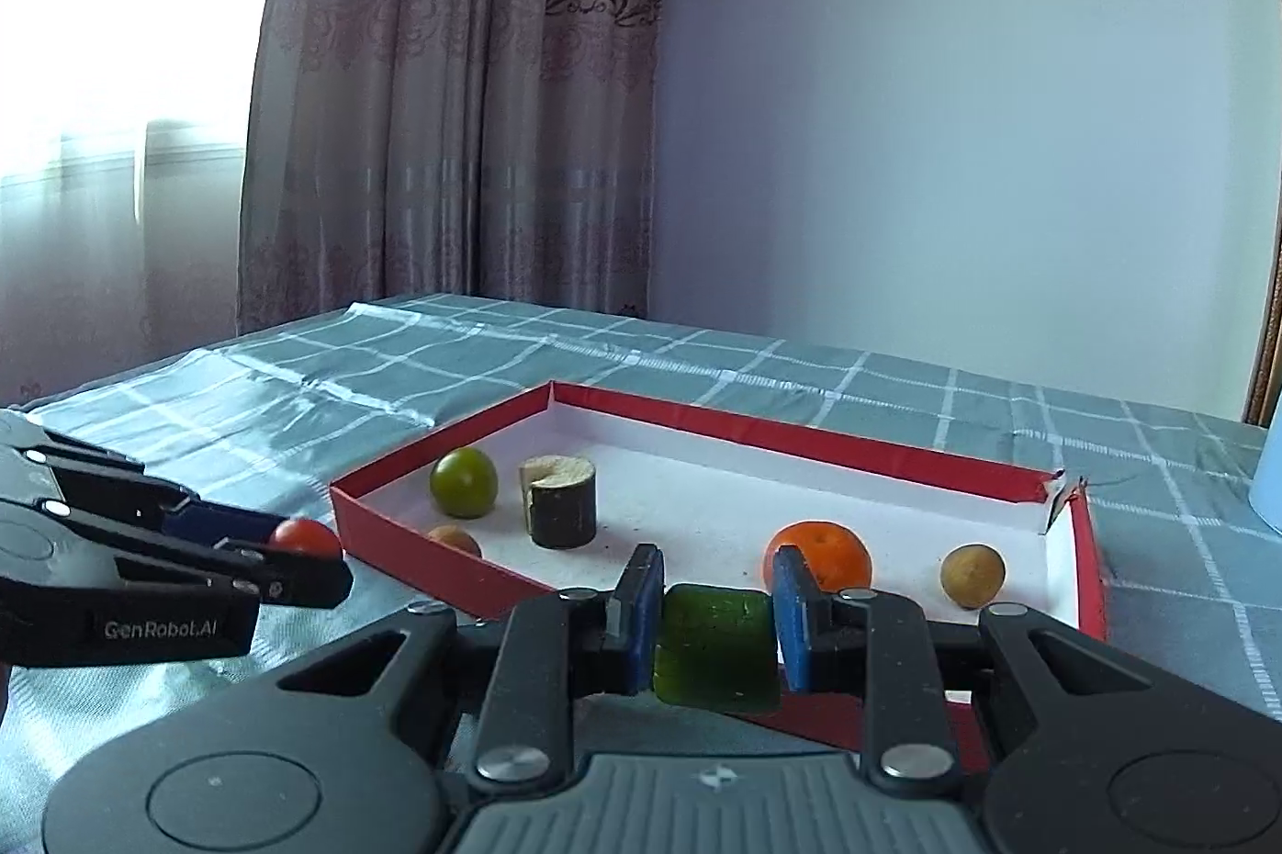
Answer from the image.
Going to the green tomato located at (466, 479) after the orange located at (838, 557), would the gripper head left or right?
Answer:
Left.
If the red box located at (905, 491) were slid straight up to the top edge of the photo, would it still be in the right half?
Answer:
Yes.
